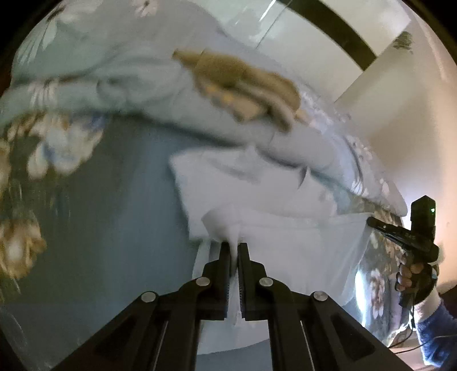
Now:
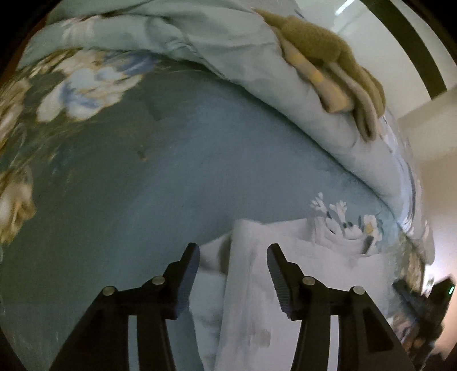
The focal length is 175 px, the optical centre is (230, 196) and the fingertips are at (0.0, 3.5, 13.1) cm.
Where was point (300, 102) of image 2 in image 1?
[217, 122]
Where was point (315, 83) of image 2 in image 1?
[225, 105]
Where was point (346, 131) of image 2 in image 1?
[262, 132]
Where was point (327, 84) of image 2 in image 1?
[237, 101]
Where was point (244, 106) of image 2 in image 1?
[178, 139]
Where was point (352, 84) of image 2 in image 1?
[258, 94]
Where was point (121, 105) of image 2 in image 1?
[94, 158]
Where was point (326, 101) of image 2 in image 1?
[239, 114]
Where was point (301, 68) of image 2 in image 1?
[213, 97]
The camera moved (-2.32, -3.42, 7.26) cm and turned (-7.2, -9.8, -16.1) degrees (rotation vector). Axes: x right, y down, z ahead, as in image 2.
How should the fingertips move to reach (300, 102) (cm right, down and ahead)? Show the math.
Same point in image 1: (217, 122)
Lens distortion: too large to triangulate
Depth: about 18.0 cm
Right of the camera: about 8.6 cm
Down from the camera: about -11.7 cm
Offset = (right, down, depth) - fingertips = (8.6, -11.7, 18.0) - (0.0, 3.5, 13.1) = (8.6, -15.2, 4.9) cm
Would the fingertips close on that exact spot? no
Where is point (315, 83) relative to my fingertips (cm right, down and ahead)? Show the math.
Same point in image 1: (225, 105)
Lens distortion: too large to triangulate
Depth: about 16.8 cm
Right of the camera: about 10.8 cm
Down from the camera: about -14.3 cm
Offset = (right, down, depth) - fingertips = (10.8, -14.3, 16.8) - (0.0, 3.5, 13.1) = (10.8, -17.8, 3.7) cm
Would the fingertips close on that exact spot? no
